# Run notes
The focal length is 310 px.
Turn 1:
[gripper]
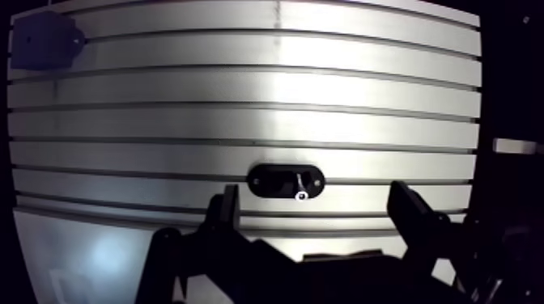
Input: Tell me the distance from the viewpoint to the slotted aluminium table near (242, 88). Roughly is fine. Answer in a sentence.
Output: It's roughly 402 mm from the lens.
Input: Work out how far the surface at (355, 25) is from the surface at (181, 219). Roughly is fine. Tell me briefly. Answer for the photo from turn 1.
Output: Around 368 mm.
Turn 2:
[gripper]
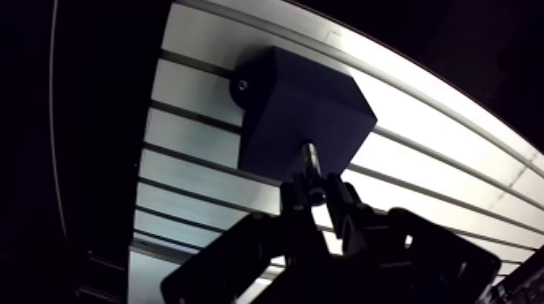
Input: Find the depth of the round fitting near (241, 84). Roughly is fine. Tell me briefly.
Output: Approximately 246 mm.
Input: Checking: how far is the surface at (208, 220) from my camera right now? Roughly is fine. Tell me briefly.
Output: Depth: 367 mm.
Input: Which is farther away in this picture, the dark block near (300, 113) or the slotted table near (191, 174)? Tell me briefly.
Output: The slotted table, I'd say.
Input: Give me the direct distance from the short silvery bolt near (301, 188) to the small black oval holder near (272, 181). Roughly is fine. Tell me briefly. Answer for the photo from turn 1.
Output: Somewhere around 48 mm.
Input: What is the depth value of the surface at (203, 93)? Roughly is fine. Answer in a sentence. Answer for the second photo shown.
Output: That's 264 mm.
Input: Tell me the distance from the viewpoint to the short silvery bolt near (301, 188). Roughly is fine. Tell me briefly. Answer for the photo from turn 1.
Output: Roughly 379 mm from the viewpoint.
